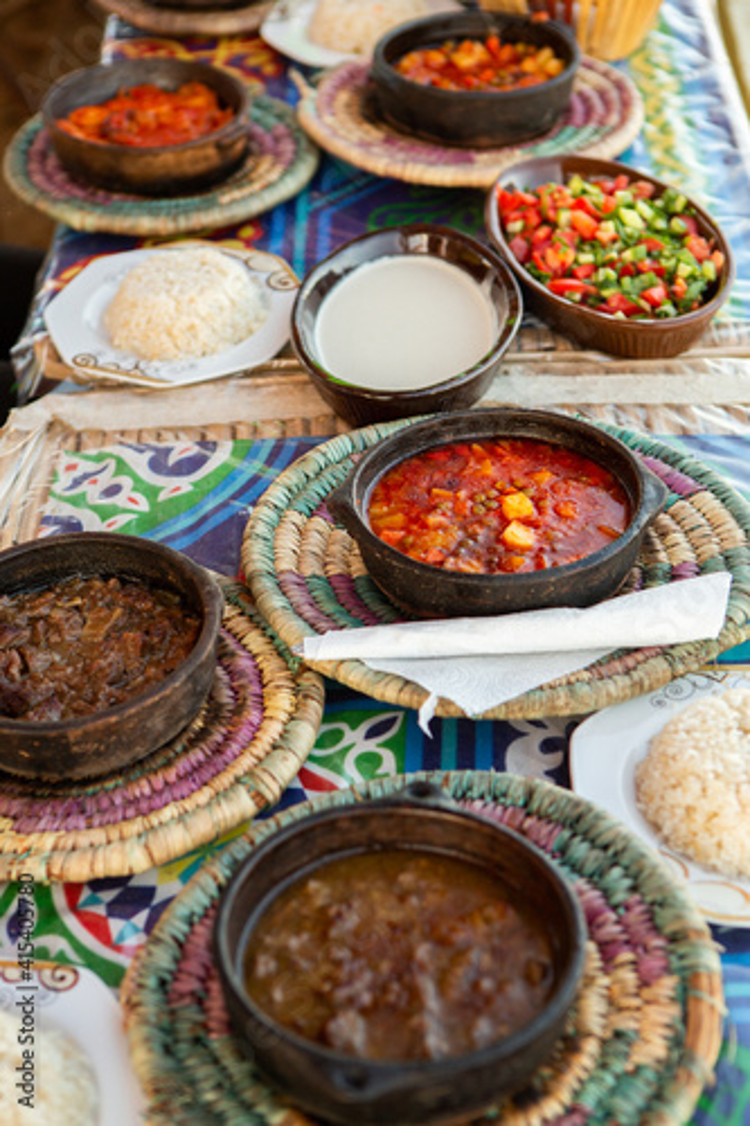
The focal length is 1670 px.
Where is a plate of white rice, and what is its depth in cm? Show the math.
Pixel: (174, 314)
Edge pixels: (48, 327), (293, 300)
Span in the image = √((293 − 48)² + (327 − 300)²) = 246 px
Physical span ≈ 18.2 cm
Distance from the camera = focal length × physical span ÷ span in the image = 1670 × 18.2 ÷ 246 = 123.6 cm
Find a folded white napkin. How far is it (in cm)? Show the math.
Pixel: (528, 640)
Edge pixels: (307, 658), (726, 609)
Span in the image = √((726 − 307)² + (658 − 609)²) = 422 px
Physical span ≈ 24.1 cm
Distance from the camera = focal length × physical span ÷ span in the image = 1670 × 24.1 ÷ 422 = 95.4 cm
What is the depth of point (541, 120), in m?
1.389
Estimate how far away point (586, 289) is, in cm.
122.8
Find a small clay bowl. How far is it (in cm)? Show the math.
Pixel: (494, 588)
Edge pixels: (345, 525), (661, 507)
Span in the image = √((661 − 345)² + (525 − 507)²) = 317 px
Physical span ≈ 18.4 cm
Distance from the camera = focal length × physical span ÷ span in the image = 1670 × 18.4 ÷ 317 = 96.9 cm
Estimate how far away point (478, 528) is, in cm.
99.7
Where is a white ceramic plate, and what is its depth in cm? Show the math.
Pixel: (125, 368)
Edge pixels: (48, 329), (289, 314)
Span in the image = √((289 − 48)² + (329 − 314)²) = 241 px
Physical span ≈ 18.0 cm
Distance from the camera = focal length × physical span ÷ span in the image = 1670 × 18.0 ÷ 241 = 124.7 cm
